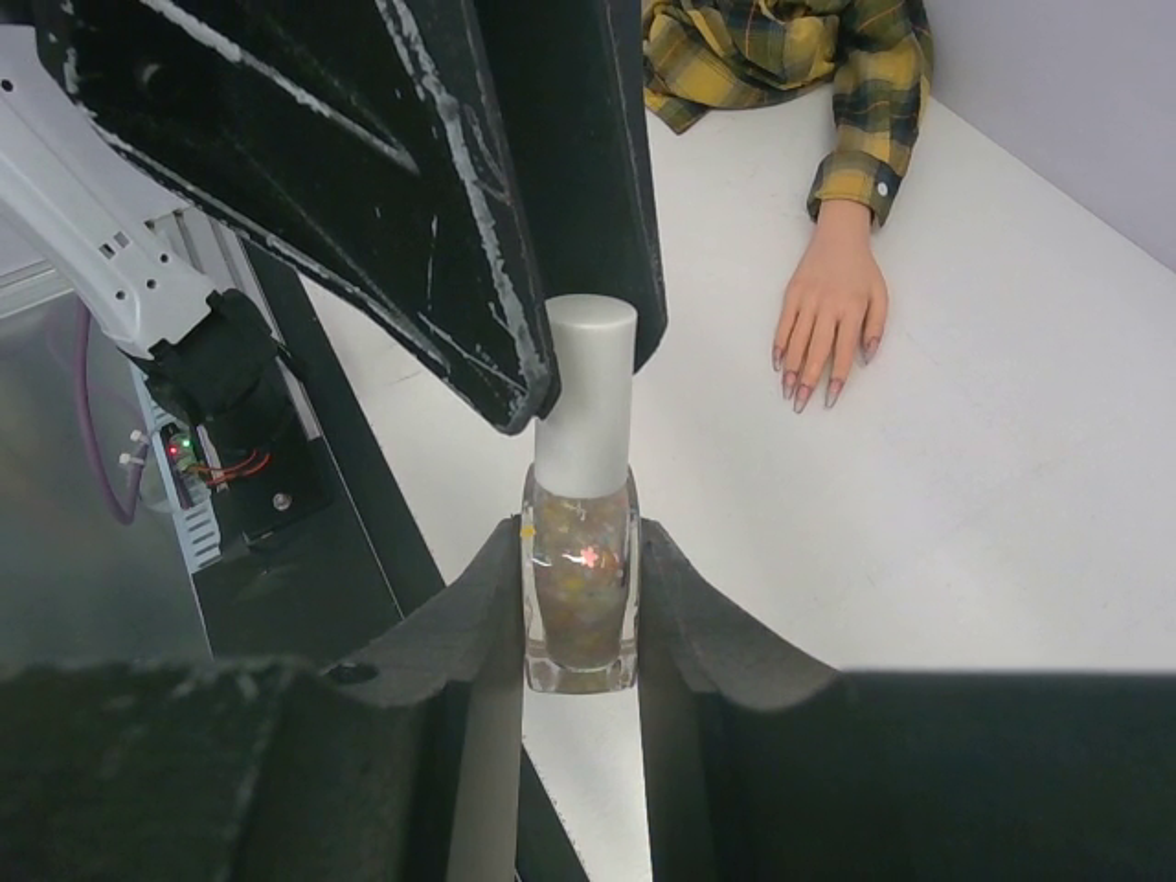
(1) Measure longest side of the polish bottle. Use cm. A rough figure will do. Say it as you would aloud.
Solution: Seven centimetres.
(2) Judging from the image, how far is the nails at (802, 397) from the tabletop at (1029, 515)? Use cm. A rough figure will do. Say it as you would aloud.
Solution: Nineteen centimetres.
(3) Teleop here, how wide is the polish bottle so I can set the jaws? Use cm. A rough figure will do. Say it as you would aloud.
Solution: Two centimetres.
